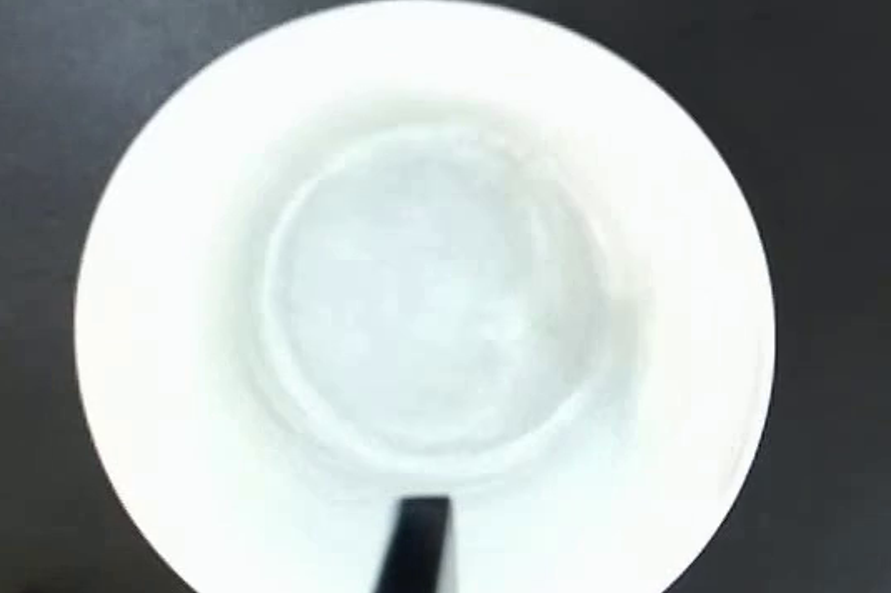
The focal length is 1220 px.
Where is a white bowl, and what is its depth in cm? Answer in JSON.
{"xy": [428, 294], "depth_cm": 35.7}
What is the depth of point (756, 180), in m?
0.361
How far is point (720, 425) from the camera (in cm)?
31.1
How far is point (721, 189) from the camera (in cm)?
27.6
